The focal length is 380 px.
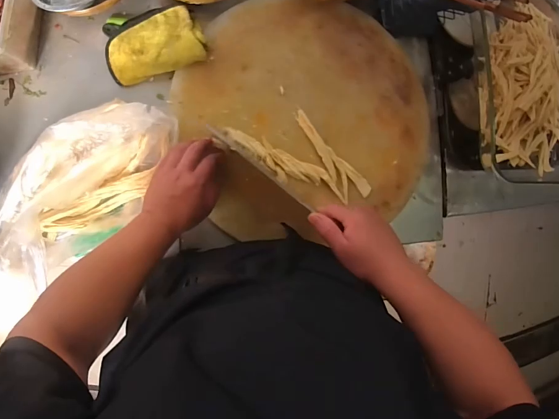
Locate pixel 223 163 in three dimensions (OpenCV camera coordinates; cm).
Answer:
(-8.1, -6.6, 54.8)

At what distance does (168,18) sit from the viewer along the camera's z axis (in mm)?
531

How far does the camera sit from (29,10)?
457mm

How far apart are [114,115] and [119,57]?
13.5 centimetres

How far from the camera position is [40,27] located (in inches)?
20.49

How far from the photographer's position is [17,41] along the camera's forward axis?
0.441 meters

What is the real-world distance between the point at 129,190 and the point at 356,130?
1.215ft

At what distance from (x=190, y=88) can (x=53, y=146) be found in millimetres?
226

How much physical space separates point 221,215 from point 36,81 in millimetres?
398

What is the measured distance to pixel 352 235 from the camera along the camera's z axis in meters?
0.459

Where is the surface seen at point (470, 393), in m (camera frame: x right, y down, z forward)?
(0.201, 0.192, 0.325)

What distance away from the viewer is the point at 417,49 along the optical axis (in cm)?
63.0

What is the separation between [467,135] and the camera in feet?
2.081

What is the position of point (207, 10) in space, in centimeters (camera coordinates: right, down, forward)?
(-11.5, -33.0, 56.3)

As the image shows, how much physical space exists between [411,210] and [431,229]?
0.058 metres

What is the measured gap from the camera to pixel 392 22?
0.594 metres

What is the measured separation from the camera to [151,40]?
0.519 metres
